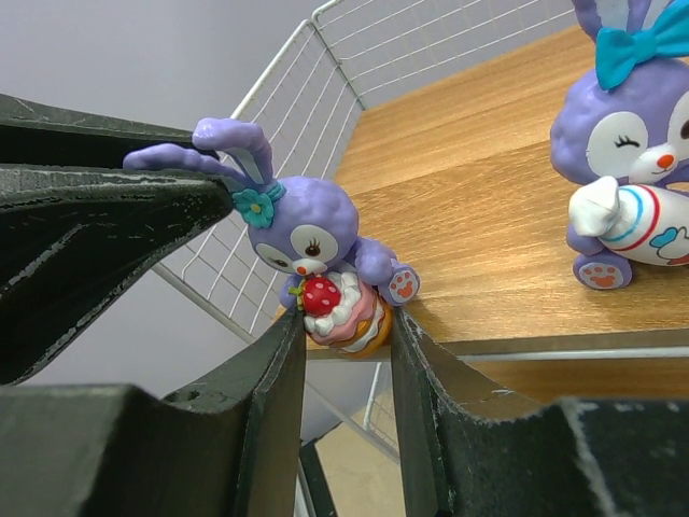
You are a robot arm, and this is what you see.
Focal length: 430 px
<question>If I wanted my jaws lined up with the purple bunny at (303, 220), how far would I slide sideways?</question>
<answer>1.3 cm left.</answer>
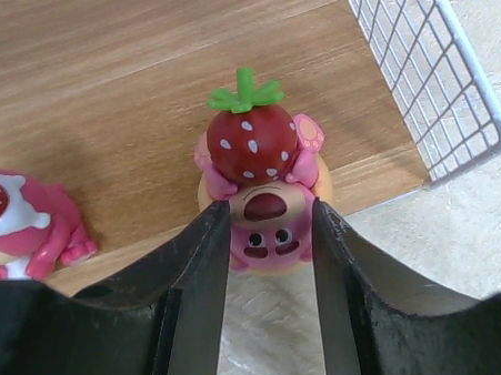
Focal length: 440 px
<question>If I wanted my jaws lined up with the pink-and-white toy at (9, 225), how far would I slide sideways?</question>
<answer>8.1 cm left.</answer>
